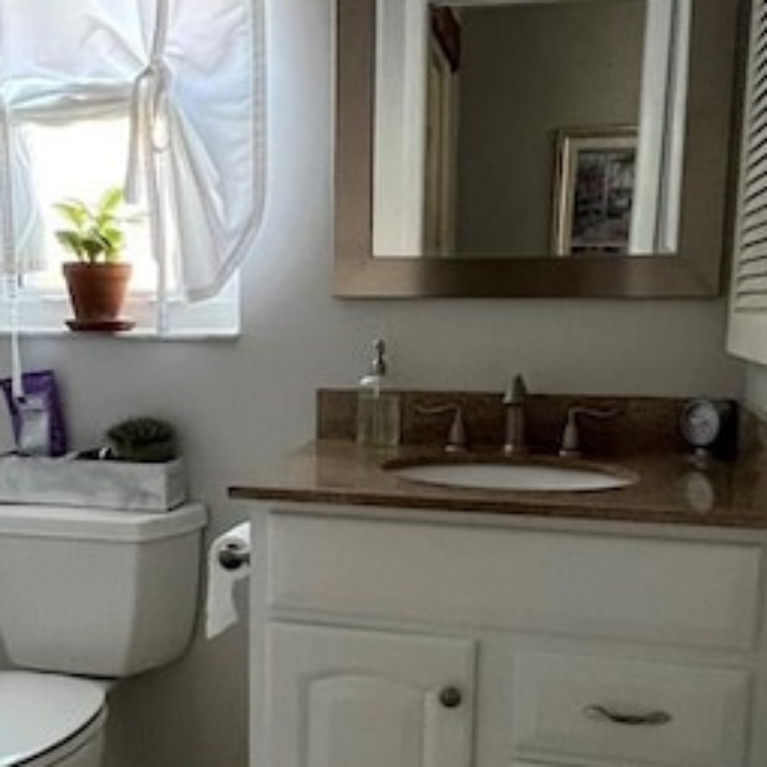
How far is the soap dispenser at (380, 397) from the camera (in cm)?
188.9
